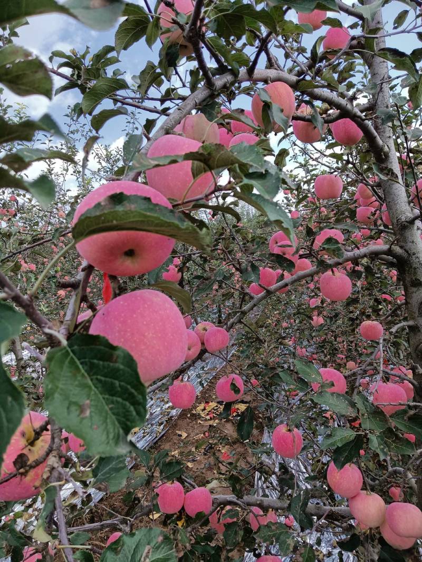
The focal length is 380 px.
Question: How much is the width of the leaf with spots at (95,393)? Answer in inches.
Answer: 2.7 in

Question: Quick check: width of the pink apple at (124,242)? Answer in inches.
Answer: 3.4 in

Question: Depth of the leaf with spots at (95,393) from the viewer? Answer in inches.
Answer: 10.7 in

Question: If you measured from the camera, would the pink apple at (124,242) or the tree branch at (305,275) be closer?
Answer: The pink apple

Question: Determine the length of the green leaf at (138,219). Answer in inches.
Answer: 3.6 in

